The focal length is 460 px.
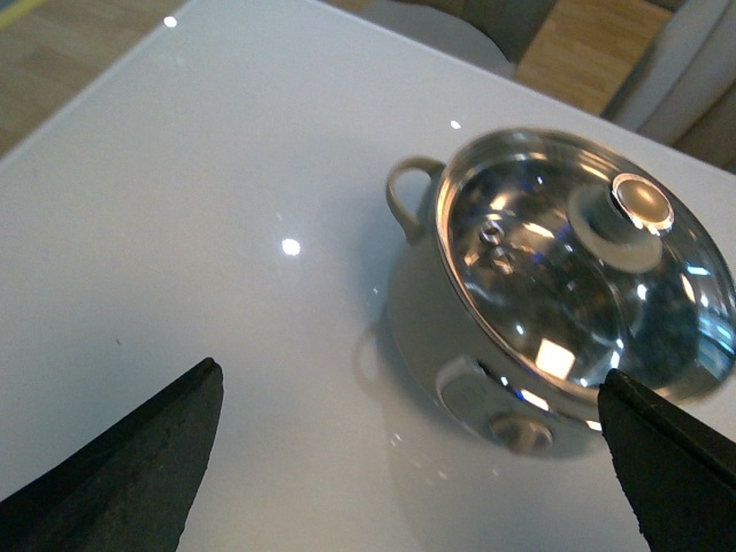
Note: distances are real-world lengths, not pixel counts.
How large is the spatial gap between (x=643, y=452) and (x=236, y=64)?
1.964 feet

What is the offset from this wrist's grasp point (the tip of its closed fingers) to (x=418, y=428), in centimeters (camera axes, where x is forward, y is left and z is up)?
(28.3, -3.4, -10.1)

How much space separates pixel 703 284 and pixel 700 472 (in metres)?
0.33

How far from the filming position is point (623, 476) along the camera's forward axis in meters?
0.09

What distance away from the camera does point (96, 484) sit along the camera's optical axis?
0.212 feet

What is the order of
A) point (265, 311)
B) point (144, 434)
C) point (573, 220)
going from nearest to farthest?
point (144, 434) < point (573, 220) < point (265, 311)

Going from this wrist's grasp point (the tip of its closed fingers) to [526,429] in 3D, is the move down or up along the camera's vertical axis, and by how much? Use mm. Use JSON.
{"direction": "down", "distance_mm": 67}

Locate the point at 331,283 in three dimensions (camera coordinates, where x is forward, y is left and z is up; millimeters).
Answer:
(435, 33, 0)

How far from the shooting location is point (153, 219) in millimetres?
425

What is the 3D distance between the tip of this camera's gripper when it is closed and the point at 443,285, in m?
0.20

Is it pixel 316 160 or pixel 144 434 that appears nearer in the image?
pixel 144 434

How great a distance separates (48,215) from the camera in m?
0.40

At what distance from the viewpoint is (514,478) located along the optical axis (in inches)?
14.97

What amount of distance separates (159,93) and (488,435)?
48.3cm

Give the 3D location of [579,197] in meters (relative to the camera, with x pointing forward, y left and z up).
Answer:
(0.305, -0.142, 0.057)

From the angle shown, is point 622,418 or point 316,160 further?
point 316,160

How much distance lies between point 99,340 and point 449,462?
298 millimetres

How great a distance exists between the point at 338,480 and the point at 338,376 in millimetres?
82

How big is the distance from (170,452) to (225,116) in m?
0.50

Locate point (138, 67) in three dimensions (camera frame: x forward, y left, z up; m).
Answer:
(0.517, 0.260, 0.245)

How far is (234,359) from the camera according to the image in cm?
38.0

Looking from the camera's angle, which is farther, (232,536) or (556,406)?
(232,536)

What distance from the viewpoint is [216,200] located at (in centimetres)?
45.0

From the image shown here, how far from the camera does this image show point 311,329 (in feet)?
1.34

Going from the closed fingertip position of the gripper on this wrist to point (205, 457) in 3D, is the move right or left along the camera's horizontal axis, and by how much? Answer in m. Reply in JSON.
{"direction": "left", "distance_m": 0.042}

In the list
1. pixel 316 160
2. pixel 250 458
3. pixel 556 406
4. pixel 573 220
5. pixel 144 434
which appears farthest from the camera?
pixel 316 160

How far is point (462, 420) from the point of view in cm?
31.8
